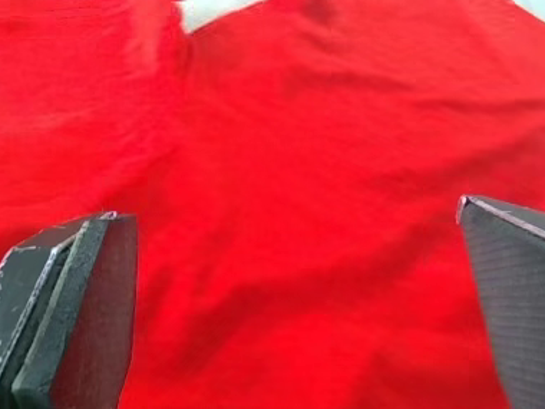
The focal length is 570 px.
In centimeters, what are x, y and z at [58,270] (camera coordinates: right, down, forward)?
(-2.7, 0.8, 6.9)

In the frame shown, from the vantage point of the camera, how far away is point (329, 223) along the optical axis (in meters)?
0.204

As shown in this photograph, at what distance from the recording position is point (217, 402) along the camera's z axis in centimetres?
14.0

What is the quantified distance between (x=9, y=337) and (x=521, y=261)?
0.068 metres

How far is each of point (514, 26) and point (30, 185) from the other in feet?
1.161

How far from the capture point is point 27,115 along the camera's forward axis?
0.185 metres

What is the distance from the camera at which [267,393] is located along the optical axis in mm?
148

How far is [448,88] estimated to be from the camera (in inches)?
12.12

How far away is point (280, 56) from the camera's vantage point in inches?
10.38

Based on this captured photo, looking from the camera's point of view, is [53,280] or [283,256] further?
[283,256]

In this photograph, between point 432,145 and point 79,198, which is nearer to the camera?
point 79,198

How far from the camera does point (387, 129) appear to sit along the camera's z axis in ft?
0.850

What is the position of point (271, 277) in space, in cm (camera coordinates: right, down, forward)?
(0.0, 2.2, 17.5)

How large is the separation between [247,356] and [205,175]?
6.6 cm

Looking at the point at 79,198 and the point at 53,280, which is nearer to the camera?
the point at 53,280

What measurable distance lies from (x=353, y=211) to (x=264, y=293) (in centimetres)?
5.9

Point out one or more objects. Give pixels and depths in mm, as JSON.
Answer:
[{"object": "cloth", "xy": [327, 144], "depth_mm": 237}]

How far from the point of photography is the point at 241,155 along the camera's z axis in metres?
0.210
